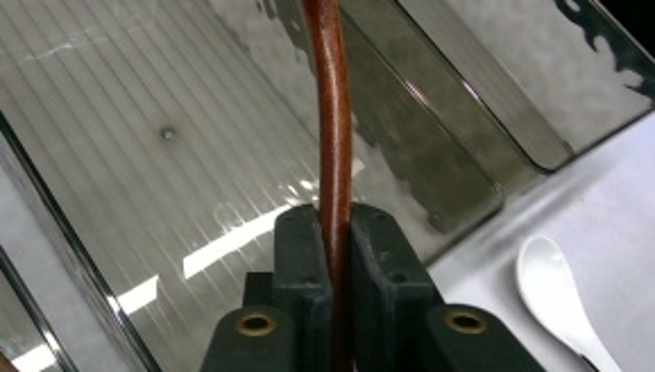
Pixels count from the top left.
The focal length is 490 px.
| point (604, 255) rearward offset from point (445, 370) (m) | 0.27 |
| closer to viewer point (370, 239) vs point (554, 320) | point (370, 239) |
| point (651, 207) distance from viewpoint (m) | 0.37 |
| point (502, 132) camera range (m) | 0.23 |
| estimated depth of point (443, 223) (m) | 0.27 |
